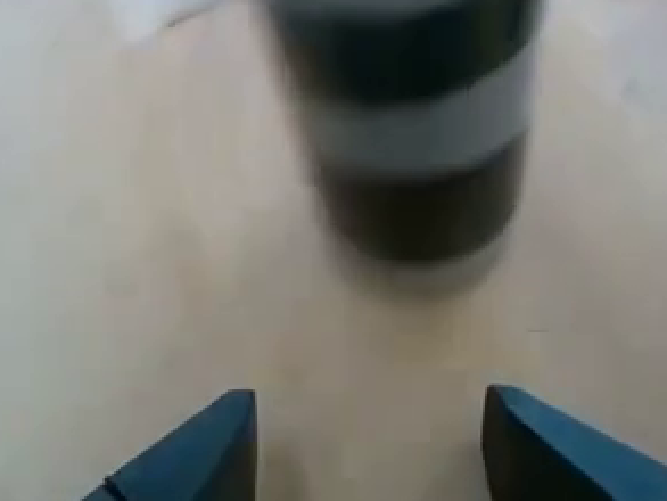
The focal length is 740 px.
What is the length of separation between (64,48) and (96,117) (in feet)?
0.076

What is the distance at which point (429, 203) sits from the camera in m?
0.104

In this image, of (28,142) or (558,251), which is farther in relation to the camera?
(28,142)

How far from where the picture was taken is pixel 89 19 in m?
0.169

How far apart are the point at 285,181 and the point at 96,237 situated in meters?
0.037

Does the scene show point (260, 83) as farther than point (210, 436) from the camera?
Yes

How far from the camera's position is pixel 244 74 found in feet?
0.502

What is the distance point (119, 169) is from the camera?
14.6 cm

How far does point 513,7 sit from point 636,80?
6.8cm

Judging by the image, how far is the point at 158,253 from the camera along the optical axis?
5.29 inches

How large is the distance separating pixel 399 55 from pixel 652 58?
8.0 centimetres

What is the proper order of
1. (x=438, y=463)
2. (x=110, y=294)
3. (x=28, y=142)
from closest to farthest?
(x=438, y=463), (x=110, y=294), (x=28, y=142)

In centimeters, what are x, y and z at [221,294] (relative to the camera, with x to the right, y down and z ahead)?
(-1.9, 0.8, 12.8)

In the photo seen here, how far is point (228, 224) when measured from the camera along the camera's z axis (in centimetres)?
13.5

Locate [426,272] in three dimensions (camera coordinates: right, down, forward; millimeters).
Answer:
(15, 4, 124)

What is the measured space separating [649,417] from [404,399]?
36 mm

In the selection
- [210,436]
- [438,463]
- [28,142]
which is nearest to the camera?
[210,436]

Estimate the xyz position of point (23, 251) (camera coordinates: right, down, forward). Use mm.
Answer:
(-59, 0, 140)

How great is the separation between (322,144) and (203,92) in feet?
0.203

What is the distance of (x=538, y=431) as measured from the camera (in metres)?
0.087

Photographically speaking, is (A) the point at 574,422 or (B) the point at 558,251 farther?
(B) the point at 558,251

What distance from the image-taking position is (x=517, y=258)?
12.3cm

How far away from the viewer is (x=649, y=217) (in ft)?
0.401
